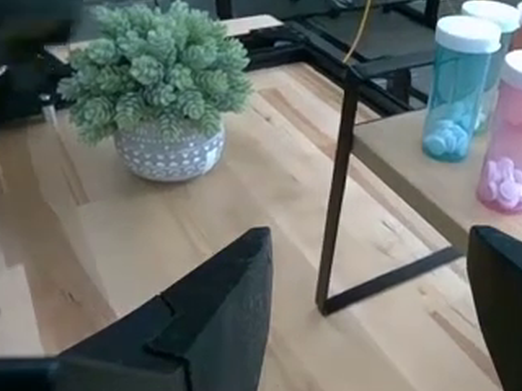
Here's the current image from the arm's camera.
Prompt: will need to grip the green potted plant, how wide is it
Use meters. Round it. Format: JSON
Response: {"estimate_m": 0.12}

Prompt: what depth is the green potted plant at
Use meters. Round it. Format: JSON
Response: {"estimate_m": 0.39}

